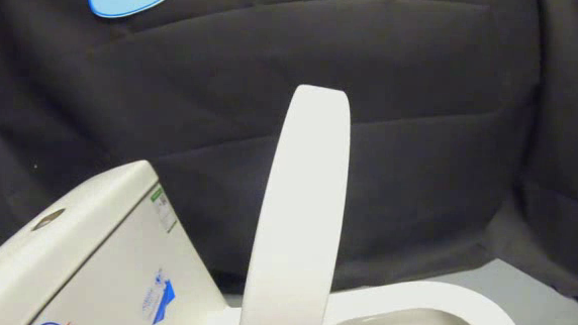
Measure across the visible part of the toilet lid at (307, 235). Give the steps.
Physical span ≈ 3.6 cm
Edge pixels: (256, 226), (339, 241)
Apparent span = √((339 − 256)² + (241 − 226)²) = 84 px
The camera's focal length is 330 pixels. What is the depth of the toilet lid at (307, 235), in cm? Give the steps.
Depth = focal length × physical span ÷ apparent span = 330 × 3.6 ÷ 84 = 14.1 cm
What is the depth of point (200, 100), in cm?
70.9
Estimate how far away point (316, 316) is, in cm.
13.8
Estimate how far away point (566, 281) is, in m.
0.84
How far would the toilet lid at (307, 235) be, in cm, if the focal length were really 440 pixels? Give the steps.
Depth = focal length × physical span ÷ apparent span = 440 × 3.6 ÷ 84 = 18.9 cm
